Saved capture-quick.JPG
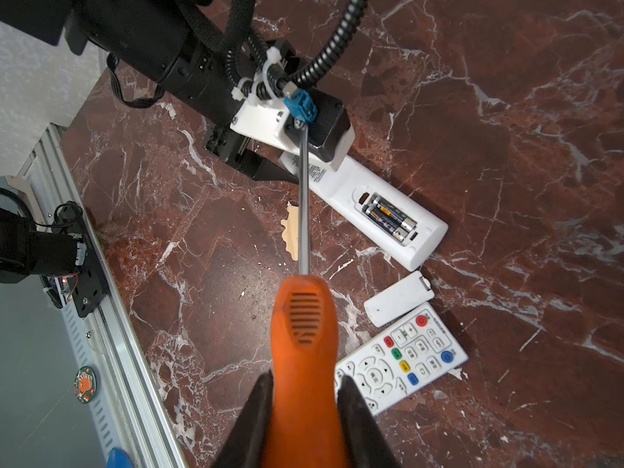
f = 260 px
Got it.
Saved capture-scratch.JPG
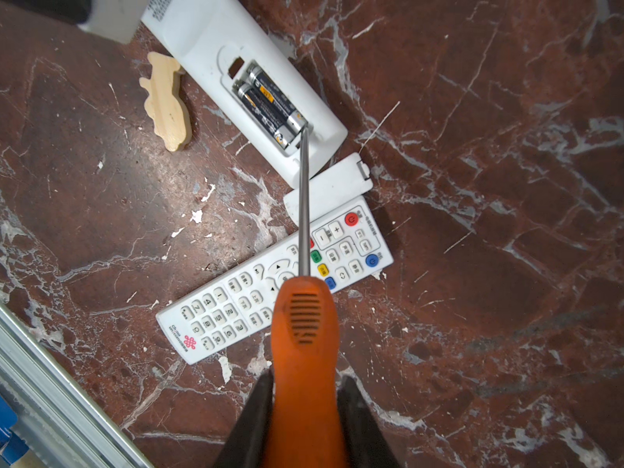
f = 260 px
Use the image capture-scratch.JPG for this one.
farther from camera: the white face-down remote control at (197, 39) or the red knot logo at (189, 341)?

the red knot logo

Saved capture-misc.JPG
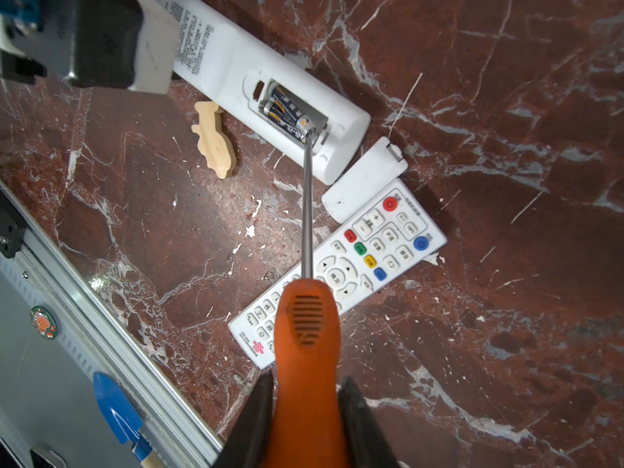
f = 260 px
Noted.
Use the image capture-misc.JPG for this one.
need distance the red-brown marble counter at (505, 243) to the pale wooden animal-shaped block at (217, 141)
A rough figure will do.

21 cm

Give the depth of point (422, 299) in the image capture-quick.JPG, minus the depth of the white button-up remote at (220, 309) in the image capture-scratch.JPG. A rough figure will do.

4 cm

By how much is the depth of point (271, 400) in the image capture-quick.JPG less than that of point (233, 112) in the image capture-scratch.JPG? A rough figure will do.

9 cm

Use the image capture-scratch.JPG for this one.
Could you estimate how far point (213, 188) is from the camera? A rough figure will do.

20 cm

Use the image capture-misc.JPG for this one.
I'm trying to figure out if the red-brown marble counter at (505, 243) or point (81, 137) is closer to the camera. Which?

the red-brown marble counter at (505, 243)

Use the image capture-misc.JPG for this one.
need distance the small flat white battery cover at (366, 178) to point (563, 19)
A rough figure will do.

12 cm

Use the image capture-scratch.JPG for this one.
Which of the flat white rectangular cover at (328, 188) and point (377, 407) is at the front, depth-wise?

the flat white rectangular cover at (328, 188)

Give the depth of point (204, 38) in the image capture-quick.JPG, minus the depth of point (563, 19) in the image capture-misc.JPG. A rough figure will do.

3 cm

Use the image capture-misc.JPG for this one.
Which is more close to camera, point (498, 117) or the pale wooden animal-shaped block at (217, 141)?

point (498, 117)

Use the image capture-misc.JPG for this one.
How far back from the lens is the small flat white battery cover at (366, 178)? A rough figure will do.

18 cm

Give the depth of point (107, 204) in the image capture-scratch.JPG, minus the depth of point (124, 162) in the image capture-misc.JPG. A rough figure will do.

-5 cm

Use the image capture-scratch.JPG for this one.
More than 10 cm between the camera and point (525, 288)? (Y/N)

Y

